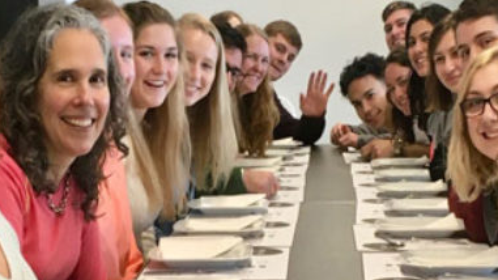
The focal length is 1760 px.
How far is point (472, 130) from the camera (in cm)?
343.7
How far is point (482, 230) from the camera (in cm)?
349.5
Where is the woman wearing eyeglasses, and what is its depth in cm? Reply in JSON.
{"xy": [482, 141], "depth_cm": 340.7}
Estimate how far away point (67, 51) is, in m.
2.912
